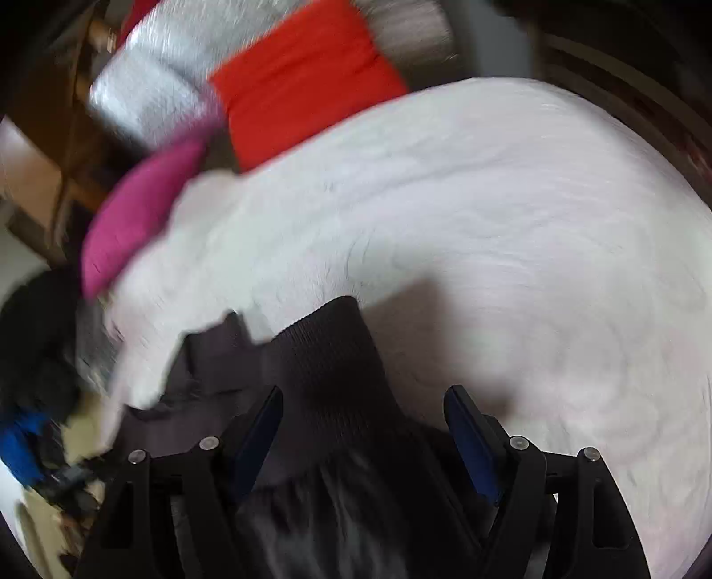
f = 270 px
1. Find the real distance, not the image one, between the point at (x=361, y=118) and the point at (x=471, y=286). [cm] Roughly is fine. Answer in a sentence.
distance from the point at (x=361, y=118) to the point at (x=471, y=286) is roughly 38 centimeters
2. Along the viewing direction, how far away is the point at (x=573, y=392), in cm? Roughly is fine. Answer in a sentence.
From where the picture was taken, the point at (x=573, y=392) is about 12 centimeters away.
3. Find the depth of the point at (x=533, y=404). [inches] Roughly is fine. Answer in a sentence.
In this image, the depth of the point at (x=533, y=404) is roughly 5 inches.
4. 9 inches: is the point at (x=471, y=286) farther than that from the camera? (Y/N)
N.
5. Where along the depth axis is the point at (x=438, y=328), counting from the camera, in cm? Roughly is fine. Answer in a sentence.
The point at (x=438, y=328) appears at a camera distance of 18 centimeters.
